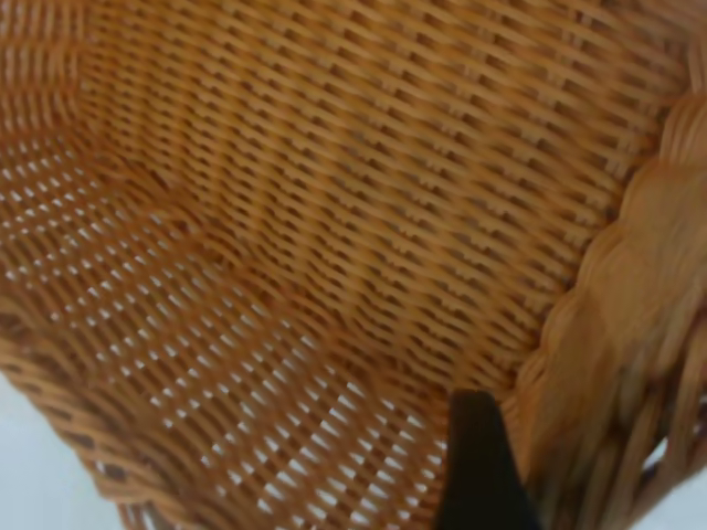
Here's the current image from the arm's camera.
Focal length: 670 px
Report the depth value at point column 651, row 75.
~6.7 in
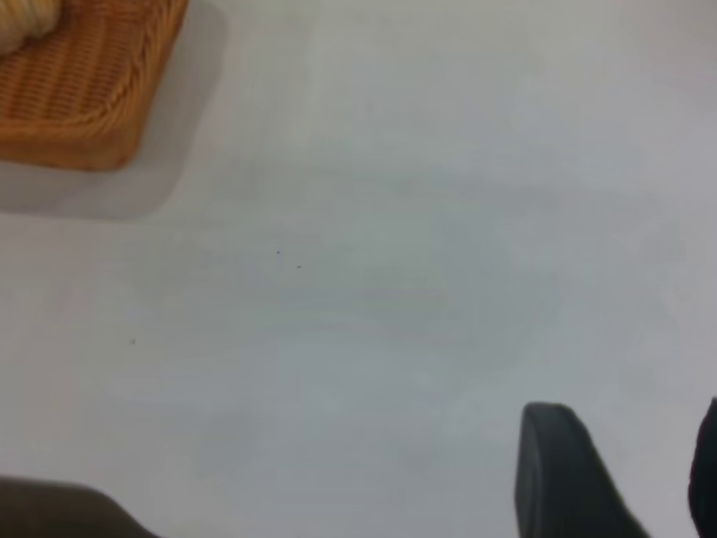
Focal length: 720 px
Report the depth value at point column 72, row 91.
~19.4 in
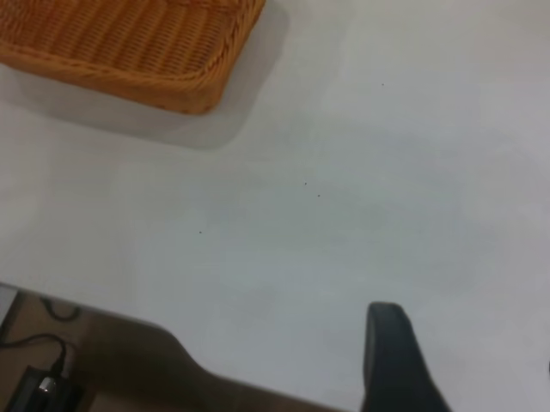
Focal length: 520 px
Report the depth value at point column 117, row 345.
~45.2 in
